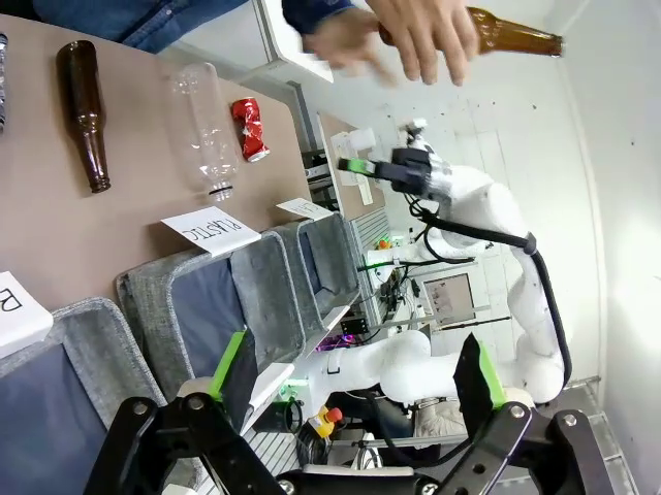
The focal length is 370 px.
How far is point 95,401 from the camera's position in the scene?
12.44 inches

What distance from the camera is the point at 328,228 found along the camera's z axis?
36.10 inches

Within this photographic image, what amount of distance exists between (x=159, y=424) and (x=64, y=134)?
402 mm

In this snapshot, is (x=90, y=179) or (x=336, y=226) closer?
(x=90, y=179)

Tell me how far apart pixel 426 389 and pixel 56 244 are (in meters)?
0.761

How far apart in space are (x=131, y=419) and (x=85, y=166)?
38.3 centimetres

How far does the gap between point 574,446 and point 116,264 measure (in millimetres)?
465

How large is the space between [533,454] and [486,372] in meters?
0.032

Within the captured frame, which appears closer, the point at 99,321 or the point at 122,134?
the point at 99,321

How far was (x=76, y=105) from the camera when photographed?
0.333 m

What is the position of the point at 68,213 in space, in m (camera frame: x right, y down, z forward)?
(-0.284, -0.047, 0.352)

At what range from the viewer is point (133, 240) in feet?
1.451

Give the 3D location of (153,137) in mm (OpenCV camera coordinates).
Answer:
(-248, -173, 494)

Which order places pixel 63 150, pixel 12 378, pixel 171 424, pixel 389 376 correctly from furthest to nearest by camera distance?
pixel 389 376 > pixel 63 150 > pixel 12 378 > pixel 171 424

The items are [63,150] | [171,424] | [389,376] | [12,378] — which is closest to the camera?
[171,424]

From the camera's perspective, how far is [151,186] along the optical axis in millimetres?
484

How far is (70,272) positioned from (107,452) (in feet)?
1.148

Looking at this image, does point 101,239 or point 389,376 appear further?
point 389,376

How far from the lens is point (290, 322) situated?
676 millimetres

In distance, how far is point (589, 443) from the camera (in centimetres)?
7.0

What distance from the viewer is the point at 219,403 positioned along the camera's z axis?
10.3 centimetres

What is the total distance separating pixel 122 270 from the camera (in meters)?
0.418

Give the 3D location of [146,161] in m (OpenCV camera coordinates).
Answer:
(-0.248, -0.133, 0.479)
